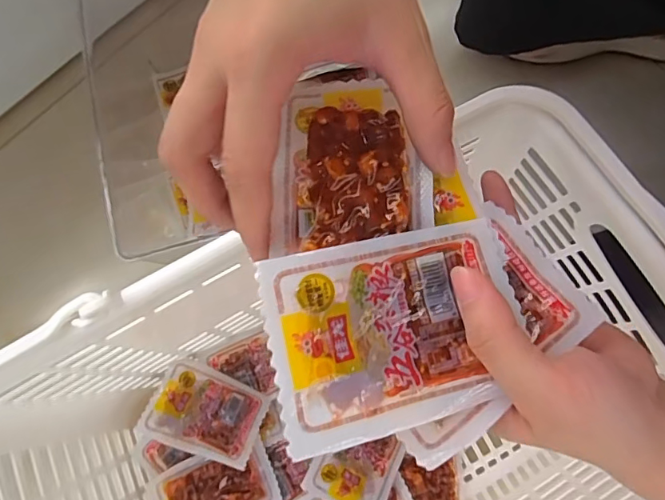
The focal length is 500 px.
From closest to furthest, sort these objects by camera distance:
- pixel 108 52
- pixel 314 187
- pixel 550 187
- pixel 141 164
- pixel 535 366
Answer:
pixel 535 366, pixel 314 187, pixel 550 187, pixel 141 164, pixel 108 52

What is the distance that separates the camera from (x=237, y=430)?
435 millimetres

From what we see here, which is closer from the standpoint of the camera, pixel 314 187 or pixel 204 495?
pixel 314 187

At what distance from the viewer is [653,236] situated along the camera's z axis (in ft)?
0.895

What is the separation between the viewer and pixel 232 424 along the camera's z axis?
437 mm

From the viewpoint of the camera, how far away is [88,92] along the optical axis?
0.573 metres

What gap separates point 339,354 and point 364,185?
6.6 centimetres

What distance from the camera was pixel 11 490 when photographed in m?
0.343

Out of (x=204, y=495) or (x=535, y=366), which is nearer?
(x=535, y=366)

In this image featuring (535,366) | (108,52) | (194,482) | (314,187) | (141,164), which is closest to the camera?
(535,366)

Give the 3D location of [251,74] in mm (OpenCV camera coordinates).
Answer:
(-26, -58, 162)

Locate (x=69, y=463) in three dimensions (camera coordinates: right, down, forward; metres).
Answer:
(-0.188, 0.153, 0.392)

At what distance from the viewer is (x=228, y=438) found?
0.431 meters

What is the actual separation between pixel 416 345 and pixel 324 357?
0.113 feet

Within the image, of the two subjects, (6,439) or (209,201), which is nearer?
(209,201)

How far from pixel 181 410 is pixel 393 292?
0.305 meters

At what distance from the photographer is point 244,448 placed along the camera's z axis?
1.404 ft

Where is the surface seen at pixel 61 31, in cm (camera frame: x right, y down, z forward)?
(-29.0, -23.7, 54.5)

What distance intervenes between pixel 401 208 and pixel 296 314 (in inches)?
2.30

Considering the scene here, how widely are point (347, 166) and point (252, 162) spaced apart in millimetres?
41

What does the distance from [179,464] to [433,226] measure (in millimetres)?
337

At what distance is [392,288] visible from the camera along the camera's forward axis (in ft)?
0.619

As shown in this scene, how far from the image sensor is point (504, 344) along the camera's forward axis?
0.559ft
